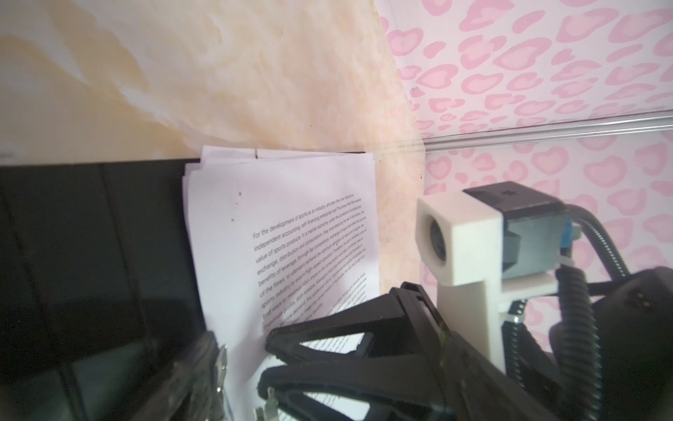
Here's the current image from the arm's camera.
depth at the point at x=188, y=246 (cm): 9.6
the point at x=89, y=34 camera distance (cm): 7.0
Euclidean the point at x=67, y=279–the point at x=188, y=246 (cm): 3.4
the point at x=339, y=234 depth estimate (cm): 21.5
the point at x=258, y=290 distance from the point at x=375, y=118 (cm): 25.0
distance the point at x=339, y=234 to the point at x=81, y=365 (cm): 16.9
the point at x=375, y=118 camera depth (cm): 30.2
depth of the point at x=67, y=279 (cm): 6.7
